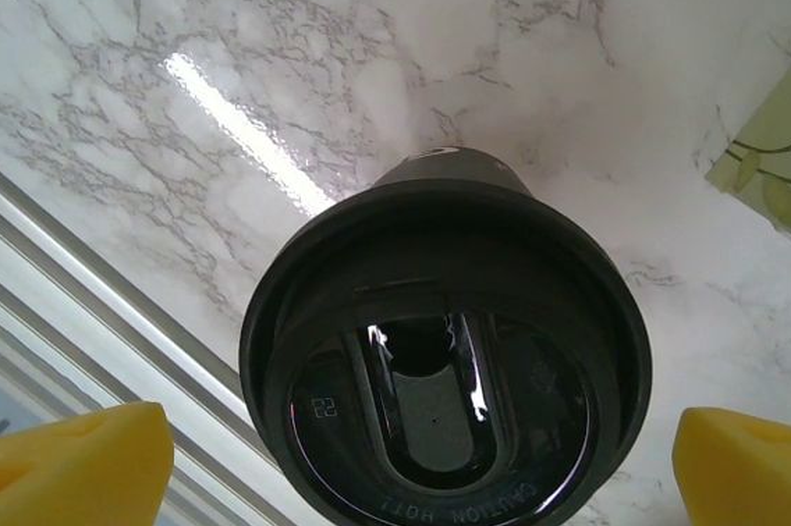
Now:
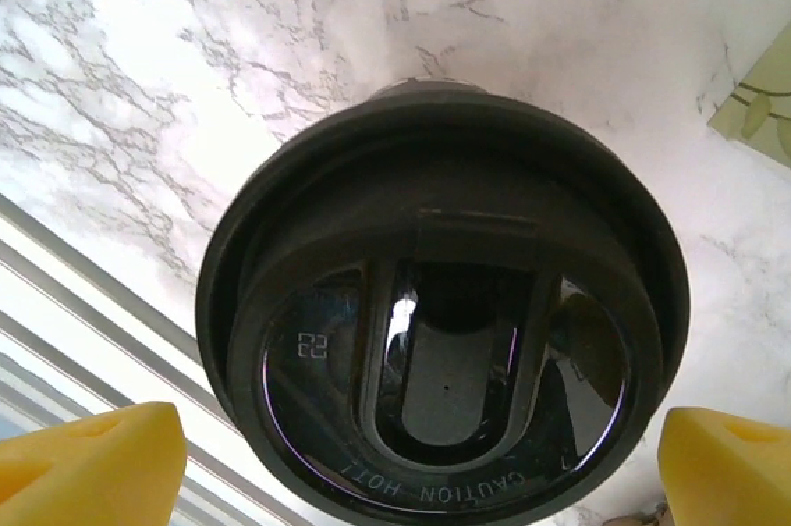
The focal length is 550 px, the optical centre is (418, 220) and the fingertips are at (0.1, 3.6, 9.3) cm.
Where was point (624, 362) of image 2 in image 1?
[582, 382]
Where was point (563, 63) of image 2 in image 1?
[566, 123]
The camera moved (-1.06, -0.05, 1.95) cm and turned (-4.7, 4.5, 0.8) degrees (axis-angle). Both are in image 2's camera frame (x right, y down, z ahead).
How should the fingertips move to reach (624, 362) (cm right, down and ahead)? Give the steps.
Match in image 1: (582, 382)
Lens distortion: small
Without the rotation = (582, 382) rotated by (4.7, -4.5, -0.8) degrees = (535, 329)
Shift in x = 535 - 624 = -89 px
Pixels from centre = 535 - 418 = 117 px
Depth = (focal length * move right - pixels from centre * move ahead) / shift = (550 * (-1.06) - 117 * 1.95) / (-89) = (-583 - 228.15) / (-89) = -811.15 / (-89) = 9.1 cm
Right of the camera = (x - centre x) * depth / focal length = (624 - 418) * 9.1 / 550 = 3.4 cm
Down from the camera = (y - centre y) * depth / focal length = (362 - 220) * 9.1 / 550 = 2.3 cm
Offset = (right, down, depth) - fingertips = (3.4, 2.3, 9.1) - (0.1, 3.6, 9.3) = (3.3, -1.3, -0.2) cm
Is that point where the fingertips would close? maybe
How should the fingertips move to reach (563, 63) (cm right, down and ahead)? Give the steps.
Match in image 1: (566, 123)
Lens distortion: small
Without the rotation = (566, 123) rotated by (4.7, -4.5, -0.8) degrees = (521, 76)
Shift in x = 521 - 563 = -42 px
Pixels from centre = 521 - 418 = 103 px
Depth = (focal length * move right - pixels from centre * move ahead) / shift = (550 * (-1.06) - 103 * 1.95) / (-42) = (-583 - 200.85) / (-42) = -783.85 / (-42) = 18.7 cm
Right of the camera = (x - centre x) * depth / focal length = (563 - 418) * 18.7 / 550 = 4.9 cm
Down from the camera = (y - centre y) * depth / focal length = (63 - 220) * 18.7 / 550 = -5.3 cm
Offset = (right, down, depth) - fingertips = (4.9, -5.3, 18.7) - (0.1, 3.6, 9.3) = (4.8, -8.9, 9.4) cm
Is that point where the fingertips would close? no
